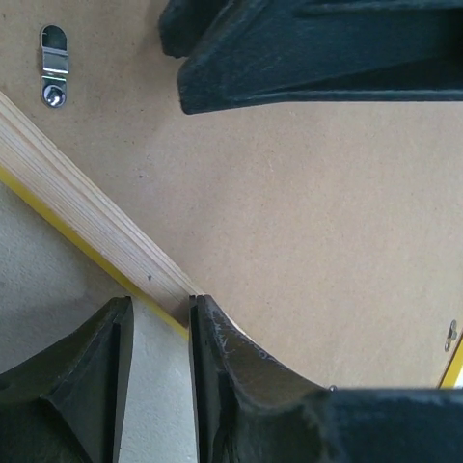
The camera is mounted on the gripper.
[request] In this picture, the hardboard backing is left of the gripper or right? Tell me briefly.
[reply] Looks like right.
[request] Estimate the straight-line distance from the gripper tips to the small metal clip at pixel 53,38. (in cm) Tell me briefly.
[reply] Around 9.2 centimeters to the small metal clip at pixel 53,38.
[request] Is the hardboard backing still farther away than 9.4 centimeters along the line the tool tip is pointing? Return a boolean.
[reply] False
